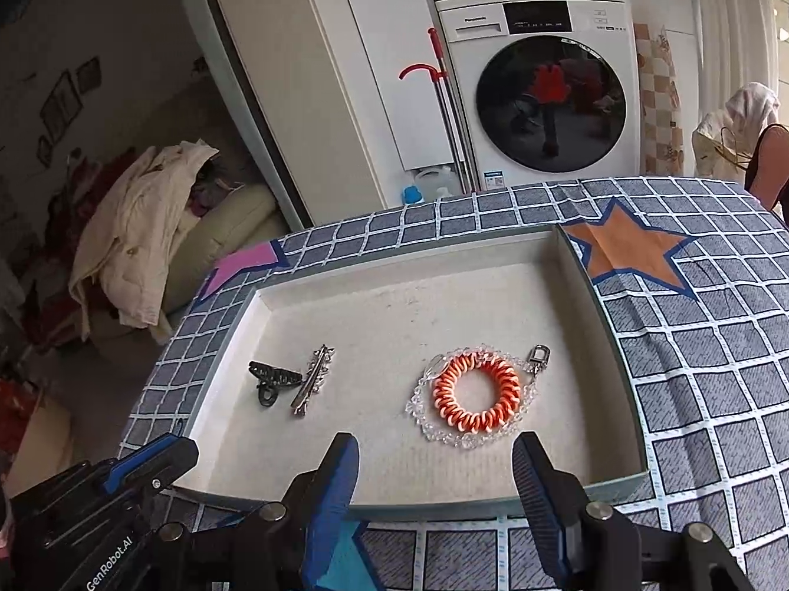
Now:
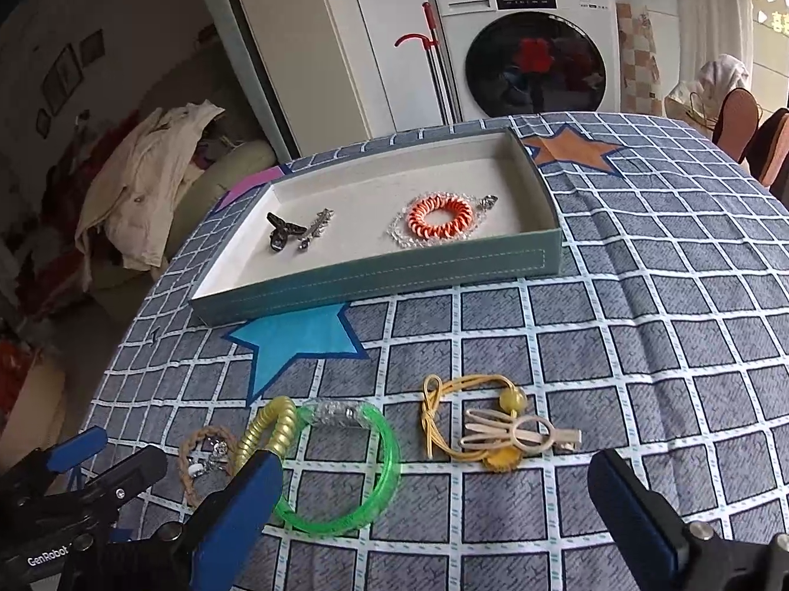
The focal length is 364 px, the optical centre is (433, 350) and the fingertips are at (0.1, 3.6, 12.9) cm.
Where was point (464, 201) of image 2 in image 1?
[508, 367]
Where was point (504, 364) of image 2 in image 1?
out of view
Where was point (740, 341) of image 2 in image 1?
out of view
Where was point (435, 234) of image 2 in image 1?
[472, 429]
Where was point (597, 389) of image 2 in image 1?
out of view
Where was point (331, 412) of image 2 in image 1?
out of view
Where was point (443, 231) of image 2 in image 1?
[482, 426]
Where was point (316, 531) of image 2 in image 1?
out of view
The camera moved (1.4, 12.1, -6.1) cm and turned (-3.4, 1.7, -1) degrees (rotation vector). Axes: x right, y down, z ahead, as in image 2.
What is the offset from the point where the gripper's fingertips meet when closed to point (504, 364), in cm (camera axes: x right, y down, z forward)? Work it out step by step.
Same point in image 1: out of view, so can't triangulate
Depth by eye ≈ 19.7 cm
Right of the camera = (x - centre x) · depth / focal length = (504 - 433) · 19.7 / 364 = 3.8 cm
Down from the camera = (y - centre y) · depth / focal length = (364 - 350) · 19.7 / 364 = 0.8 cm
Offset = (right, down, depth) - fingertips = (3.8, 0.8, 19.7) - (0.1, 3.6, 12.9) = (3.7, -2.8, 6.8) cm
If I closed now, would that point be between the fingertips? no
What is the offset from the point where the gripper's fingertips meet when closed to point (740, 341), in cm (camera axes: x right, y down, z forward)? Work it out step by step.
Same point in image 1: out of view, so can't triangulate
Depth by eye ≈ 16.6 cm
Right of the camera ≈ 19.2 cm
Down from the camera ≈ -0.6 cm
Offset = (right, down, depth) - fingertips = (19.2, -0.6, 16.6) - (0.1, 3.6, 12.9) = (19.1, -4.2, 3.7) cm
If I closed now, would that point be between the fingertips? no
